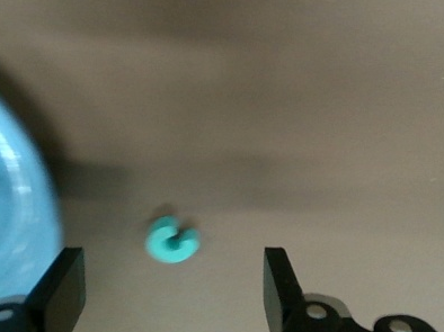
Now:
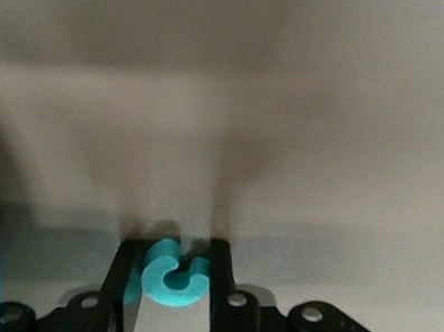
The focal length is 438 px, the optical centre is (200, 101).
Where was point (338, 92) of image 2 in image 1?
[284, 121]
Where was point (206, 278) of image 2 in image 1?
[195, 242]
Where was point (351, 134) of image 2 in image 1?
[292, 148]
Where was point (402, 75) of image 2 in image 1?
[325, 111]
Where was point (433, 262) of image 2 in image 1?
[351, 234]
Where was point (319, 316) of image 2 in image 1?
on the gripper
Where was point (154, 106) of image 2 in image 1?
[164, 127]
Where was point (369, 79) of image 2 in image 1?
[303, 113]
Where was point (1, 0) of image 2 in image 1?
[68, 59]
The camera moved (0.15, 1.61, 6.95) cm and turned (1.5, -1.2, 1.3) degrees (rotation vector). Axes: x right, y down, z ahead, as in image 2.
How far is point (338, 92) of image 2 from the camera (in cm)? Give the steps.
Match in image 1: (284, 121)
Lens distortion: small
Corrected for the turn = (284, 121) rotated by (-1.5, 1.2, -1.3) degrees = (294, 131)
Parallax in x = 294 - 338 = -44 px
Pixels from centre = 294 - 200 = 94 px
Depth = (focal length * move right - pixels from centre * move ahead) / parallax = (438 * 0.15 - 94 * 6.95) / (-44) = (65.7 - 653.3) / (-44) = -587.6 / (-44) = 13.4 cm
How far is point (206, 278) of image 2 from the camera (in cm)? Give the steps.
Match in image 1: (195, 242)
Lens distortion: small
Corrected for the turn = (195, 242) rotated by (-1.5, 1.2, -1.3) degrees = (208, 255)
Parallax in y = 255 - 278 = -23 px
Pixels from centre = 255 - 101 = 154 px
Depth = (focal length * move down - pixels from centre * move ahead) / parallax = (438 * 1.61 - 154 * 6.95) / (-23) = (705.18 - 1070.3) / (-23) = -365.12 / (-23) = 15.9 cm
